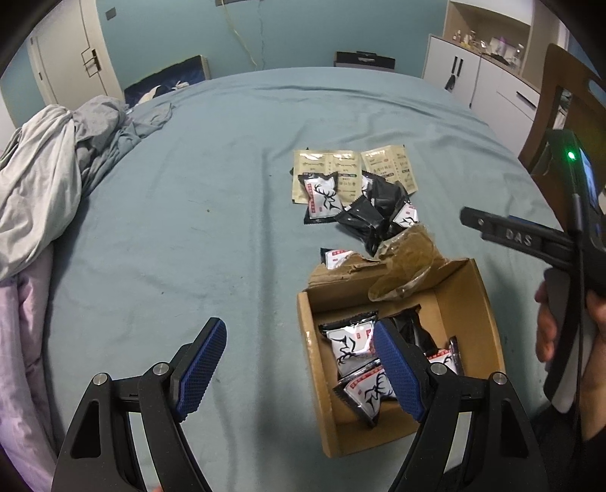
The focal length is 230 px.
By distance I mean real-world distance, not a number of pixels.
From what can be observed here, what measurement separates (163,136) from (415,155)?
1.831ft

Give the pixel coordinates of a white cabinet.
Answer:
(481,83)

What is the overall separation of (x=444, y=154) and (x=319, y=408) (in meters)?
0.483

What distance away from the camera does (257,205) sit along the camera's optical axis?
30.8 cm

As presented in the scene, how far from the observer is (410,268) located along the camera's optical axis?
0.578 ft

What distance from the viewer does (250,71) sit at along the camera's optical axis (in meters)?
1.222

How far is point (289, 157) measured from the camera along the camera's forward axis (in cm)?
35.8

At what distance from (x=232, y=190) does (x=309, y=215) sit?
12.5 cm

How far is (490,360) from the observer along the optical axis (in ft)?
0.494

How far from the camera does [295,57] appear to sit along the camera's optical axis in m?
1.162

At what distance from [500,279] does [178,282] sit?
0.435 meters

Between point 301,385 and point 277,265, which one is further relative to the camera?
point 277,265

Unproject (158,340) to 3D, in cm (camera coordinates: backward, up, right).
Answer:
(-21.8, -9.2, -16.0)

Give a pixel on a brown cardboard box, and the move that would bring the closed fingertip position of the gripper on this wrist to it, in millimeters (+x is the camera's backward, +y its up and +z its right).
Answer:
[473, 322], offset (-49, -28, 171)

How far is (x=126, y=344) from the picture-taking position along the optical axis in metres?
0.213

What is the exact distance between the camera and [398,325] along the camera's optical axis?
202mm

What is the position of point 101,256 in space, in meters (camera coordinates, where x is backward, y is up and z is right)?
(-0.275, 0.004, -0.319)

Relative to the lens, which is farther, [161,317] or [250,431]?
[161,317]

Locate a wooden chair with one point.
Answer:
(572, 113)

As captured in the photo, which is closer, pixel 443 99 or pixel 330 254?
pixel 330 254
